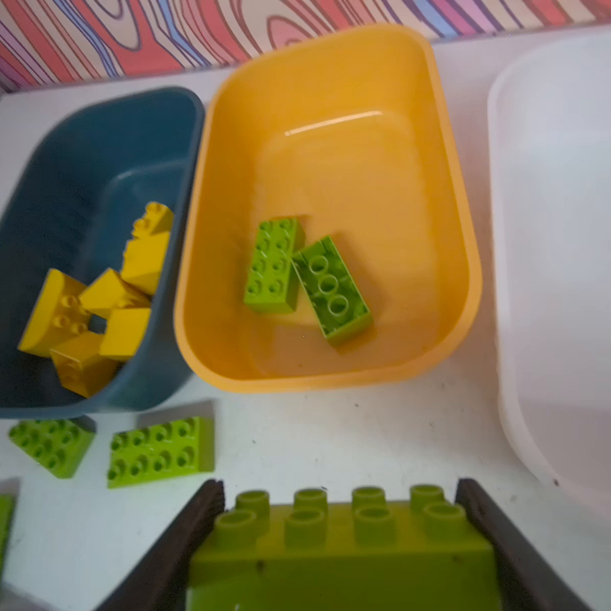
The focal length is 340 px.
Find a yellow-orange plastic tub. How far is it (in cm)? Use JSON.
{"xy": [329, 145], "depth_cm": 30.0}
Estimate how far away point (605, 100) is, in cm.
22.2
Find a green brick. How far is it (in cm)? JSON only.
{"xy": [169, 450], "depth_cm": 21.4}
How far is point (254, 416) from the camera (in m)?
0.229
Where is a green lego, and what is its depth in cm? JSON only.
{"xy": [390, 544], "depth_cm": 7.2}
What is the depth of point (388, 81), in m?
0.272
